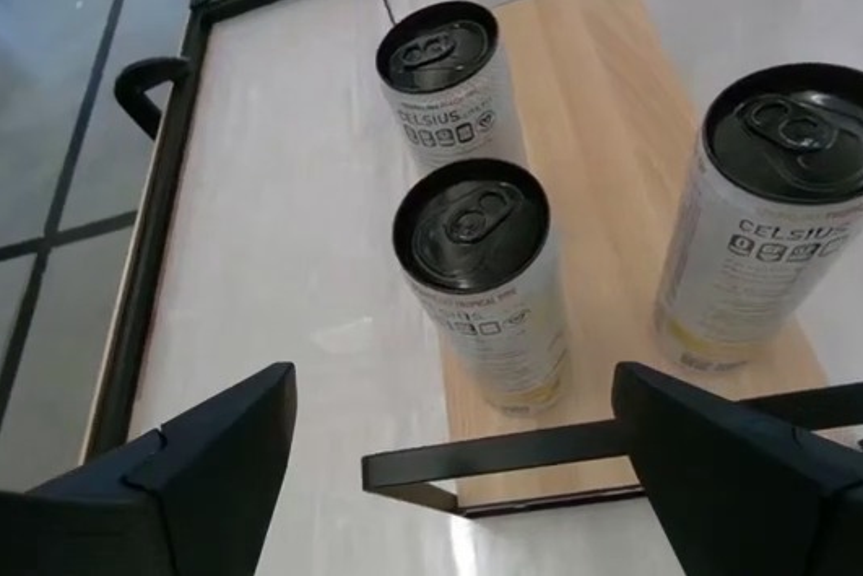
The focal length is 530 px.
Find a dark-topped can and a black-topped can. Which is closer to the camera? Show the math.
Dark-topped can: pixel (442, 67), depth: about 21.7 cm
Black-topped can: pixel (808, 142), depth: about 16.0 cm
Compare the depths: 16.0 < 21.7
Answer: black-topped can
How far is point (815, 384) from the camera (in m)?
0.246
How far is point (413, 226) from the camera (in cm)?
18.9
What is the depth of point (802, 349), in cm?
25.5
